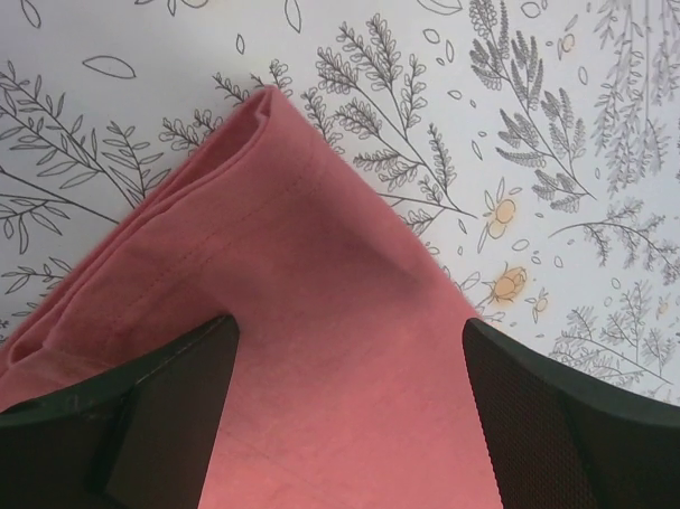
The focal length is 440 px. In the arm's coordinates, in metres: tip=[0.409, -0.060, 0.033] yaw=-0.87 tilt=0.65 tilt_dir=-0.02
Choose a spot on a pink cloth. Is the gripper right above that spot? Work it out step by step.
Pink cloth: pixel (350, 439)
Going straight down, the gripper lands at: (332, 311)
Gap right in the image: about 0.008 m
Gap up in the image: about -0.066 m
Image right, in the arm's axes = (cos(yaw), sin(yaw)) = (cos(-0.87), sin(-0.87)) = (0.645, -0.764)
Image up, in the arm's axes = (-sin(yaw), cos(yaw)) = (0.764, 0.645)
Move = gap right * image right + gap up * image up = 0.008 * (0.645, -0.764) + (-0.066) * (0.764, 0.645) = (-0.045, -0.049) m
Goal = tip + move = (0.409, -0.060) + (-0.045, -0.049) = (0.364, -0.109) m
Distance to move = sqrt((-0.045)^2 + (-0.049)^2) = 0.067 m
Lined up (within 0.02 m)? 0.067 >= 0.02, so no
